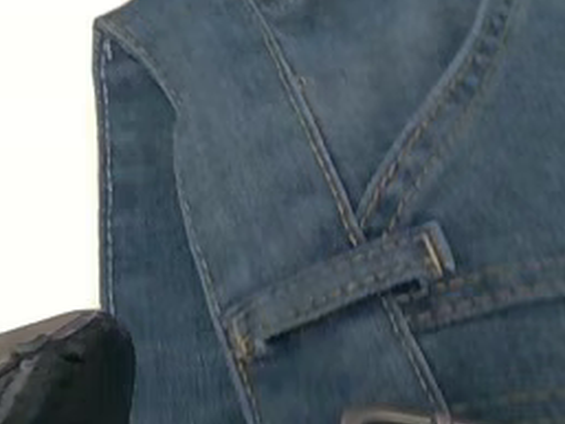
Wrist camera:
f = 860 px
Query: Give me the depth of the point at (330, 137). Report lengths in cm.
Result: ~22.2 centimeters.
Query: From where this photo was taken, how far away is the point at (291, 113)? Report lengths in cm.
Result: ~22.9 centimeters.
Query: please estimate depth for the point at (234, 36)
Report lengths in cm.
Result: ~25.0 centimeters.
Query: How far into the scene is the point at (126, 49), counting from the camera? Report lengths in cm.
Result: ~25.2 centimeters.
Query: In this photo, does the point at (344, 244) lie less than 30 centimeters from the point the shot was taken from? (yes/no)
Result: Yes.
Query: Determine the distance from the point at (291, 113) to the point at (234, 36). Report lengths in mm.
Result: ~35 millimeters.
